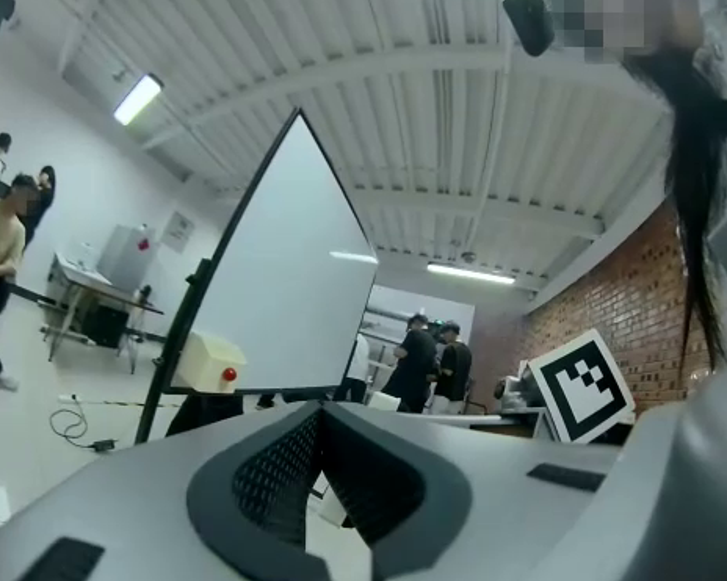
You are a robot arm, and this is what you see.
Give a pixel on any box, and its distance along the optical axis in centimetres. <210, 356>, 42 cm
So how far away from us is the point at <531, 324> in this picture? approximately 396 cm
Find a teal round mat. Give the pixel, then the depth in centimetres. not in view
